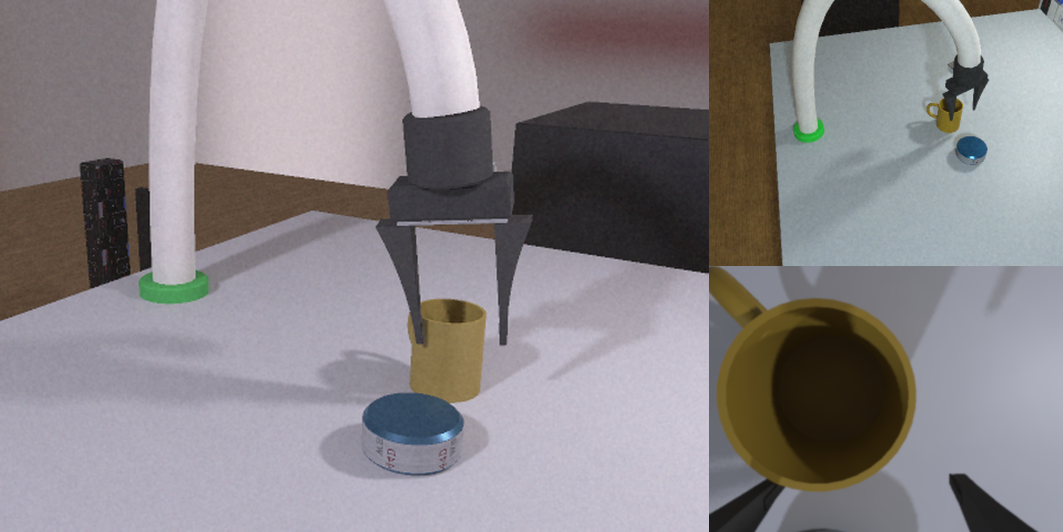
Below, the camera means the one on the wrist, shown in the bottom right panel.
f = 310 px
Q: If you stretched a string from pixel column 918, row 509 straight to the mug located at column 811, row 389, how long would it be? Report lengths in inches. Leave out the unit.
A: 4.1
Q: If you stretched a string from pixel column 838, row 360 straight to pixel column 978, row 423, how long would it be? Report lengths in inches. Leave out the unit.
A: 4.0
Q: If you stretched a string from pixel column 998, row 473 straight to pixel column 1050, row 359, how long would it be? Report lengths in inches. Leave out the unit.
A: 3.4
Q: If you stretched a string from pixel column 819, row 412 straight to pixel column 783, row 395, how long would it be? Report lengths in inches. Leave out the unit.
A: 0.9
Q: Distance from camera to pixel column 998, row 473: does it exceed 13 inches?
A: No.
